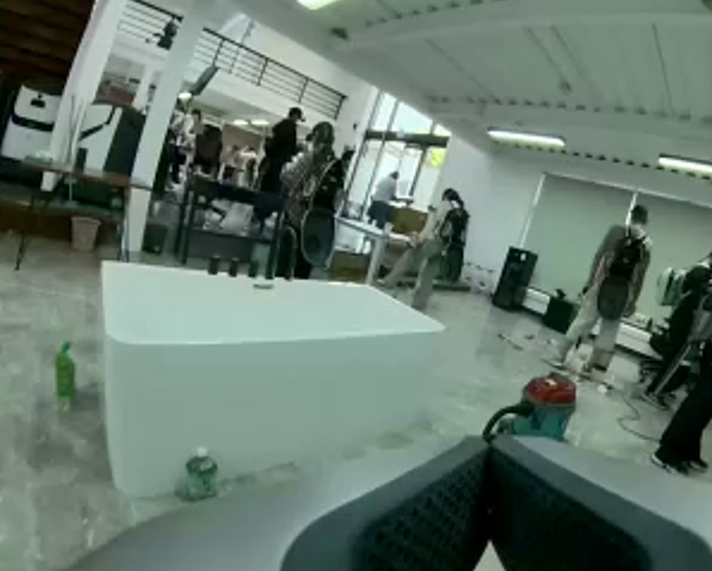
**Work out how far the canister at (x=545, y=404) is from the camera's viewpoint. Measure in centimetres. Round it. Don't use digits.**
One hundred seventy-three centimetres.

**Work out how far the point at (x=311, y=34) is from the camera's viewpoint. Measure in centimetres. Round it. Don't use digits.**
Three hundred eighty-one centimetres.

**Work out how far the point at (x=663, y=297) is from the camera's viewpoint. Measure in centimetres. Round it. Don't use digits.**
Two hundred fifty-three centimetres.

